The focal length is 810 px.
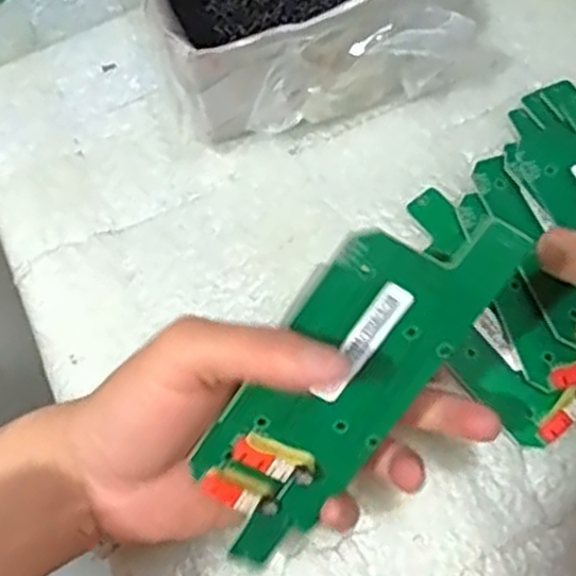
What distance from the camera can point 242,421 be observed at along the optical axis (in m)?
0.289

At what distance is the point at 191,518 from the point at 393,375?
9.0 cm

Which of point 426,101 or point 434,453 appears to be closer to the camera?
point 434,453

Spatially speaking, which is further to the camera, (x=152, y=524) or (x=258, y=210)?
(x=258, y=210)

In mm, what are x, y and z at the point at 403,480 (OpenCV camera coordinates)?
(41, 69, 301)

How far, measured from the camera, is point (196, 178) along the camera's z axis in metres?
0.399

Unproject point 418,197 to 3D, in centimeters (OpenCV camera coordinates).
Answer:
(6.2, -4.4, 38.8)

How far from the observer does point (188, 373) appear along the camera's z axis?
26.5cm

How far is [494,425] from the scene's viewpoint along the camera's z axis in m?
0.311

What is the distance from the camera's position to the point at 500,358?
0.361 m

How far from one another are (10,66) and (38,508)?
240 millimetres

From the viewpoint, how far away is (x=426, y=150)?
402mm

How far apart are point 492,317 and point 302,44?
0.480 ft

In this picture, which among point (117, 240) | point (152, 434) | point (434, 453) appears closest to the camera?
point (152, 434)

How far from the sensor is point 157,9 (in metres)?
0.339

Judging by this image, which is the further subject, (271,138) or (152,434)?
(271,138)

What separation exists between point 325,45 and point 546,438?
193 millimetres

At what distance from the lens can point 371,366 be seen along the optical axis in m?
0.283

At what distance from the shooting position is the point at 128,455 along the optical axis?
0.280m

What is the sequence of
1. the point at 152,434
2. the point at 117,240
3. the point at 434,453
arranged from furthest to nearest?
1. the point at 117,240
2. the point at 434,453
3. the point at 152,434

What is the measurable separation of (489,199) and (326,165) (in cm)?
8.0

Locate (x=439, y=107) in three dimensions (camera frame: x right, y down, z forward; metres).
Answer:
(0.077, -0.092, 0.409)

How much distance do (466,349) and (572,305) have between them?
1.97 inches
